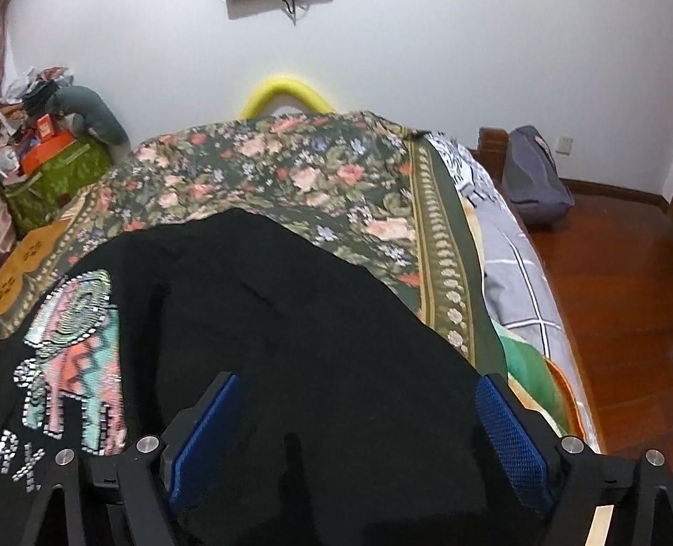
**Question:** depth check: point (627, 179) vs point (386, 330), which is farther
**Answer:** point (627, 179)

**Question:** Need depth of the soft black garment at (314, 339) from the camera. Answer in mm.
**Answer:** 189 millimeters

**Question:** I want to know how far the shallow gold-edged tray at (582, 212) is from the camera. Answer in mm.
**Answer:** The camera can't see the shallow gold-edged tray from here.

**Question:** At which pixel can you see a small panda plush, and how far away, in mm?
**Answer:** I can't find the small panda plush in this picture.

